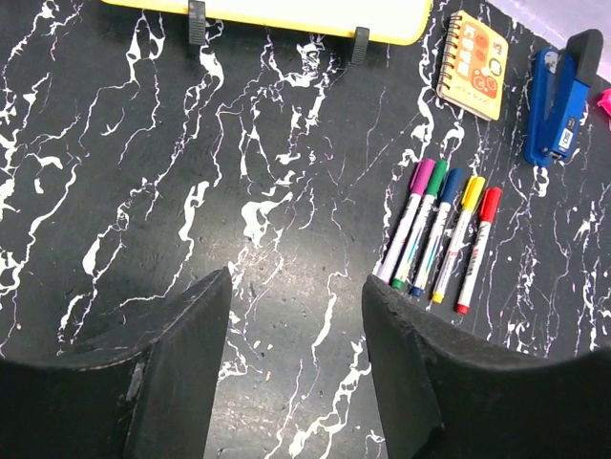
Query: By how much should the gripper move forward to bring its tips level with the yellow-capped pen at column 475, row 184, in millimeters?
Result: 211 mm or so.
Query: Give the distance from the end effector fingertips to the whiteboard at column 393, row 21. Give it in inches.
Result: My estimate: 12.1 in.
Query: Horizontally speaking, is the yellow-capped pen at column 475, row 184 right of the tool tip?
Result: yes
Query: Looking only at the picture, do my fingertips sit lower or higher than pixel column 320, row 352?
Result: The fingertips are higher in the picture.
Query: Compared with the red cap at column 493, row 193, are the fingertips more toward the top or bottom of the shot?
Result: The fingertips are nearer the bottom of the shot than the red cap at column 493, row 193.
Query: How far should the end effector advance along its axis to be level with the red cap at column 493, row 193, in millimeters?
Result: Something like 208 mm.
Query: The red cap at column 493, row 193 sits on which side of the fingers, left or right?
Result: Pretty sure it's right.
